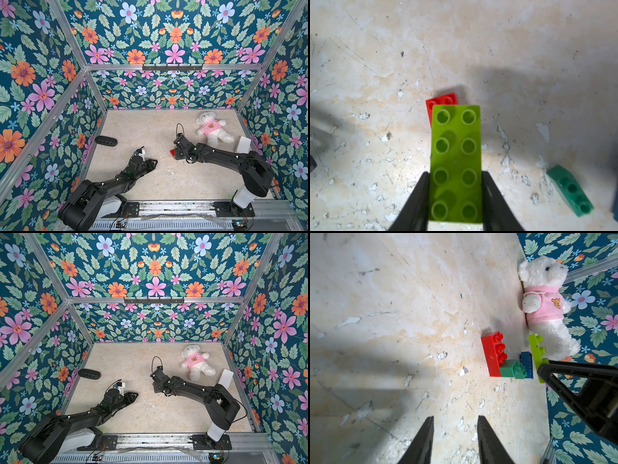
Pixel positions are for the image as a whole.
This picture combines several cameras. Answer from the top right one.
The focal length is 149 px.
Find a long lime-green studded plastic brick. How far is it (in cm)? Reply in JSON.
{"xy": [456, 147], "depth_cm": 8.7}
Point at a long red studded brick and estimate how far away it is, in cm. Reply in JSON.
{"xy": [440, 100], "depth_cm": 15.4}
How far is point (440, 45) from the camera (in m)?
0.17
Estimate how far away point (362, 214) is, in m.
0.17
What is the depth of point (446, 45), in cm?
17.2
